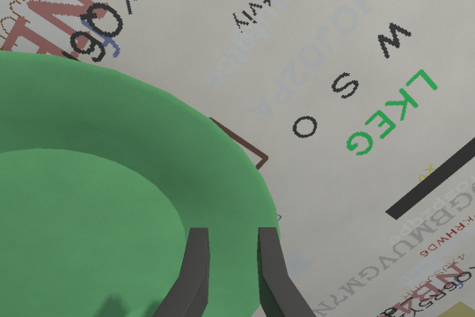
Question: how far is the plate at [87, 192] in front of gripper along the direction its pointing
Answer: 3.3 cm

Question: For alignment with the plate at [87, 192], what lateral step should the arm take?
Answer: left 6.6 cm

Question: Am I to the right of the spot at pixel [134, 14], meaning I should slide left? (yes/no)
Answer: yes

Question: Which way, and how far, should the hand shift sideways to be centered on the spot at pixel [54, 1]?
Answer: left 6.2 cm

